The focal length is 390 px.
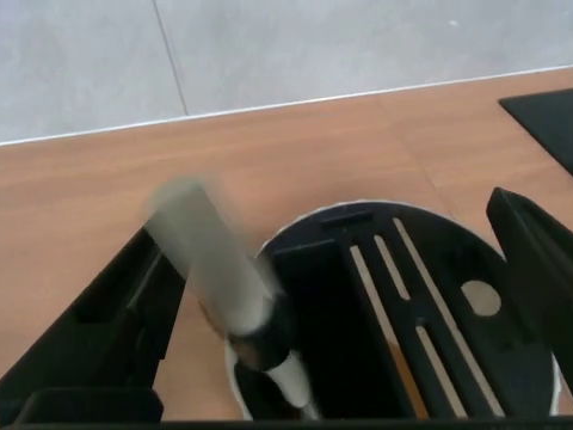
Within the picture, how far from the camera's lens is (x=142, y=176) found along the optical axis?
0.525 m

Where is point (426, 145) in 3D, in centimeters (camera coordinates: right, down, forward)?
(19.1, -9.5, 51.3)

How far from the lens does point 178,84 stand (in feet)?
1.858

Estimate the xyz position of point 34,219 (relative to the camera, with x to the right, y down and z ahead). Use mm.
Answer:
(-301, 5, 486)

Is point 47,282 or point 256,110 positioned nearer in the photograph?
point 47,282

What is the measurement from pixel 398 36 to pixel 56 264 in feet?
1.776

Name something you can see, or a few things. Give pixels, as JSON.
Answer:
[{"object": "utensil", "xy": [215, 269]}]

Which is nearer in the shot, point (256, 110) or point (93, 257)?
point (93, 257)

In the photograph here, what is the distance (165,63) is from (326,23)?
0.746 ft

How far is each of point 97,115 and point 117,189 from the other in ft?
0.469

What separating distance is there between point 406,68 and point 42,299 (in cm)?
58.3

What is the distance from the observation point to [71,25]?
0.485m

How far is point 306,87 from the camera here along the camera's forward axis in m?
0.607

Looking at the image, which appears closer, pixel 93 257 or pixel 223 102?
pixel 93 257

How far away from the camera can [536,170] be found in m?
0.475

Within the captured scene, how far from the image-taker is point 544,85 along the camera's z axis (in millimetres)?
616

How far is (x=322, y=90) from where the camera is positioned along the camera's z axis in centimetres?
61.5

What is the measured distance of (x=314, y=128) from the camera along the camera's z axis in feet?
1.825
